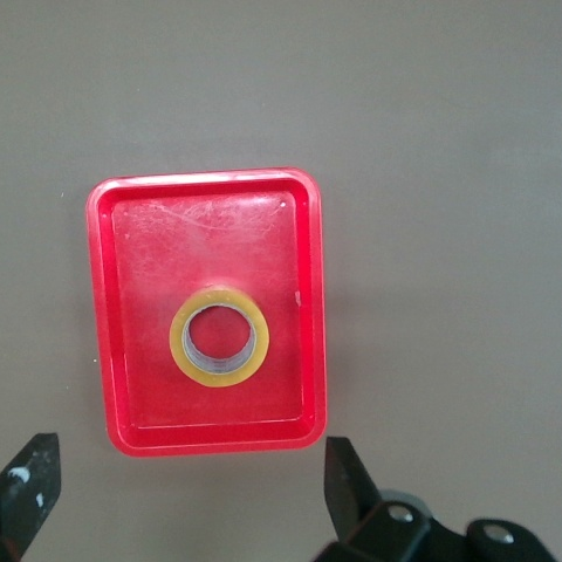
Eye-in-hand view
Would a ruler show the tray as wider than 20 in?
a) No b) Yes
a) No
Say the depth of the tape.
a) 9.4 in b) 33.8 in c) 14.4 in d) 22.0 in
d) 22.0 in
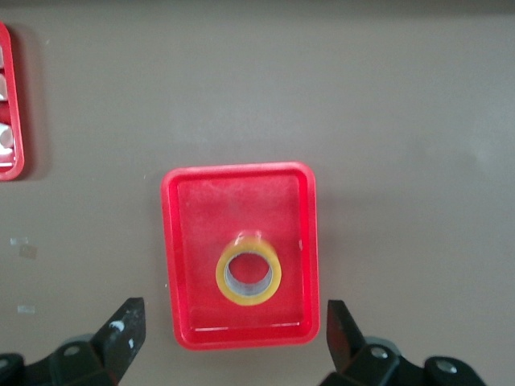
Say the depth of the tray.
a) 9.1 in b) 22.3 in c) 5.8 in d) 14.2 in
b) 22.3 in
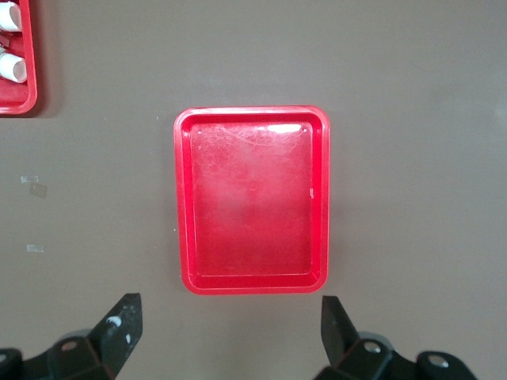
Say the depth of the red tray.
a) 21.3 in b) 14.1 in
a) 21.3 in
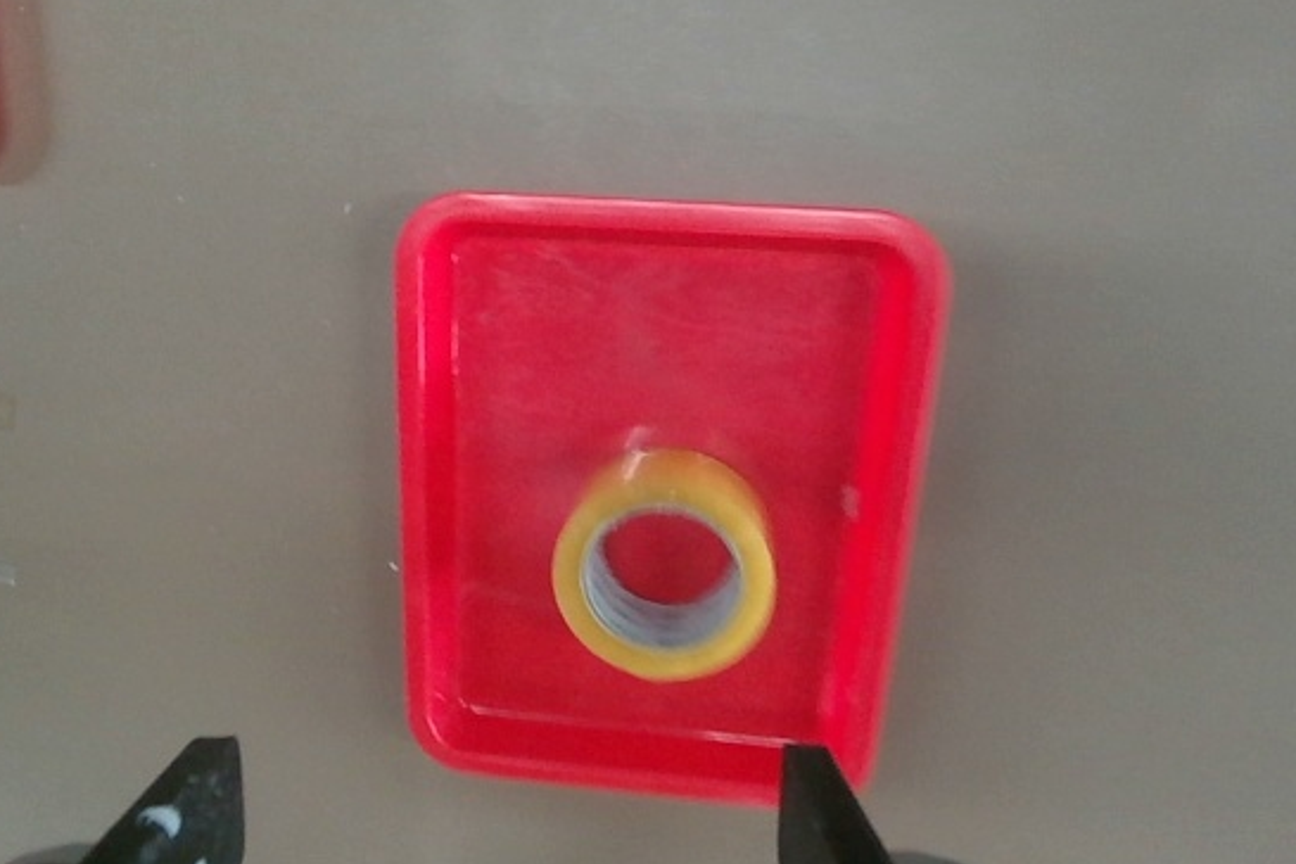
Say the depth of the tape.
a) 36.6 in b) 11.3 in c) 20.4 in d) 6.3 in
c) 20.4 in
